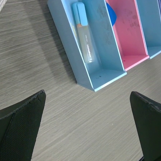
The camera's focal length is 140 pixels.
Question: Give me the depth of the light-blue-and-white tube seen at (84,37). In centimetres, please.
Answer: 27.6 centimetres

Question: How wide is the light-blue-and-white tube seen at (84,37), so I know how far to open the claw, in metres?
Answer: 0.023 metres

